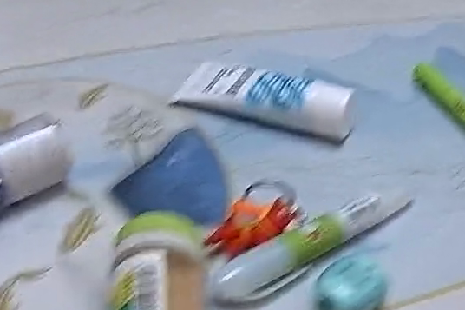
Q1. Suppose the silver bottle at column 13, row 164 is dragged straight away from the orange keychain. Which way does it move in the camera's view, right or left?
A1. Left.

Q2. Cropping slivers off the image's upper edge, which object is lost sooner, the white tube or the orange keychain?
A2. The white tube.

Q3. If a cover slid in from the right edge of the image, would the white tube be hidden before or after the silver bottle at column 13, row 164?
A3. Before.

